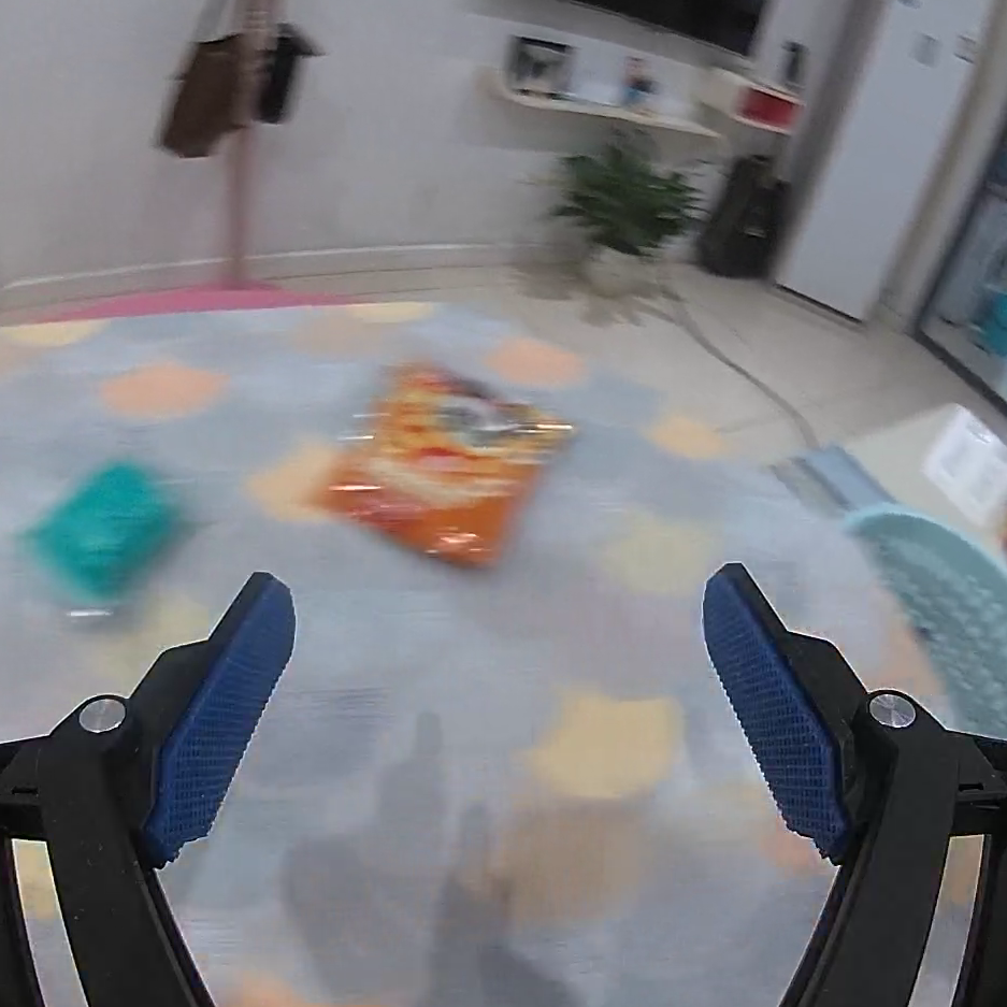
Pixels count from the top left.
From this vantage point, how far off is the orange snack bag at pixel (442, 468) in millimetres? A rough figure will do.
approximately 263 mm

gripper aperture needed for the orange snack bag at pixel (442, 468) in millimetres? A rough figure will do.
approximately 75 mm

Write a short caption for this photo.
An open gripper with blue pads hovers over a spotted surface with a couple of colourful packets on it.

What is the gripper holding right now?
Nothing, it's open and empty.

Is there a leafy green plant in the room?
Yes, a leafy green plant stands on the floor near the wall.

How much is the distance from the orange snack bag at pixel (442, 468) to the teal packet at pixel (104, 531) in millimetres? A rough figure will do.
approximately 132 mm

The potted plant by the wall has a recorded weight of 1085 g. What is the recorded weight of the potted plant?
The potted plant's recorded weight is 1085 g.

